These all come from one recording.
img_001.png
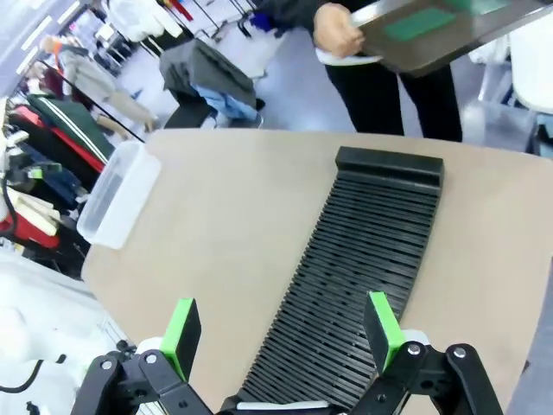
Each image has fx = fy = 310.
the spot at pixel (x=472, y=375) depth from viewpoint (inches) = 3
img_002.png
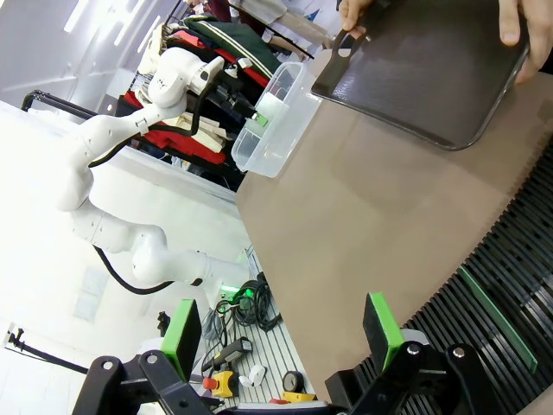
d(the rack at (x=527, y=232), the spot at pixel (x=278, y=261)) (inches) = 20
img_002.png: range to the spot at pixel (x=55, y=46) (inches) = 89
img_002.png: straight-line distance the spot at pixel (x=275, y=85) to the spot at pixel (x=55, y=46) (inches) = 117
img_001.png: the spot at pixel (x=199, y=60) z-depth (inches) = 74
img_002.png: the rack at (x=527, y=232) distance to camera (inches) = 10
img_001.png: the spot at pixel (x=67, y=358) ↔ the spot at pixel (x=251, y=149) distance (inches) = 34
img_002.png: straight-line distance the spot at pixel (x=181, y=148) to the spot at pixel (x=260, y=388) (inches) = 71
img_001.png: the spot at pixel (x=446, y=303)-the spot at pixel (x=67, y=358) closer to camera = spot at pixel (x=446, y=303)
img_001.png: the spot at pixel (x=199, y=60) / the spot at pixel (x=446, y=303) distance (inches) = 81
